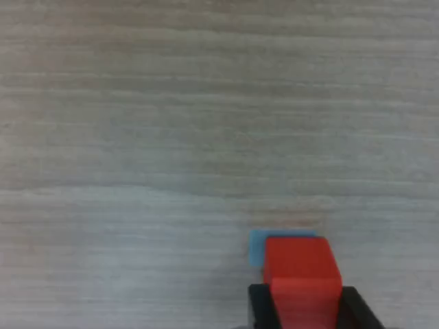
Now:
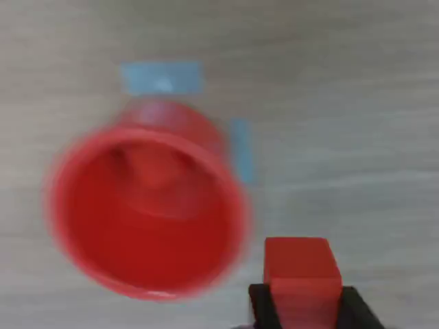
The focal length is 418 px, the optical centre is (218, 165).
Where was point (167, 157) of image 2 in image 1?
out of view
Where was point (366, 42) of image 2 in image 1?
out of view
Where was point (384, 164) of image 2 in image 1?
[103, 175]
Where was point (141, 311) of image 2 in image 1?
out of view
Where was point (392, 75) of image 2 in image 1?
[88, 23]
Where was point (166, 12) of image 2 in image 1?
out of view
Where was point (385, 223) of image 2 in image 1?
[120, 267]
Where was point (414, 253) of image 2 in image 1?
[170, 313]
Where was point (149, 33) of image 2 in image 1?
out of view
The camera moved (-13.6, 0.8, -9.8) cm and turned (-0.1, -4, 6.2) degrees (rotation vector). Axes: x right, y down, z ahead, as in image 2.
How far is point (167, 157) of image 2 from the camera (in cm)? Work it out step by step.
In image 1: out of view, so can't triangulate
Depth by eye ≈ 22.9 cm
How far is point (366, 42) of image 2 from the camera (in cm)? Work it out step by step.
In image 1: out of view, so can't triangulate
Depth by eye ≈ 23.2 cm
